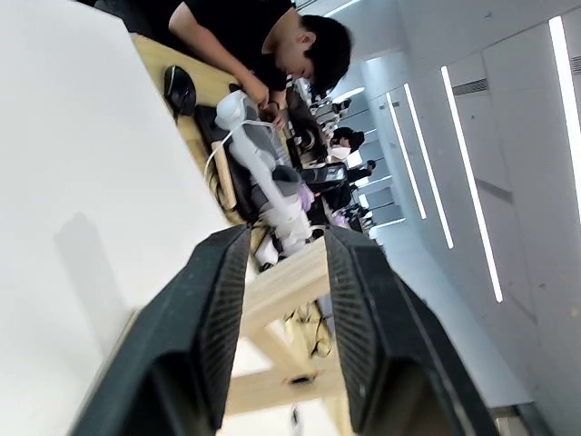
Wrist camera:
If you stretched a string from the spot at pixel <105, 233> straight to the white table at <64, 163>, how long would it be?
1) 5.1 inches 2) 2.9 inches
2)
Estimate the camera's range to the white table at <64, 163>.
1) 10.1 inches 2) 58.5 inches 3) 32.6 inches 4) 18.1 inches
1)
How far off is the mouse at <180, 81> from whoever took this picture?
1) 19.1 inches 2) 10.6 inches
1)
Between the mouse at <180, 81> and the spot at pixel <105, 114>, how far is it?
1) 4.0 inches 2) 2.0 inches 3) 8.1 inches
3)
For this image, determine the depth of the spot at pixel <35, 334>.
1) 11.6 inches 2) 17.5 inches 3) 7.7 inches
3)
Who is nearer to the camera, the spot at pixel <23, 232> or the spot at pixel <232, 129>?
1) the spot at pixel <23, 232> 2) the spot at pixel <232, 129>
1)
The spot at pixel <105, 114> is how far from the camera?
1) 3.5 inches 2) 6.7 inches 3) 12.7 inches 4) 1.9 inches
3)
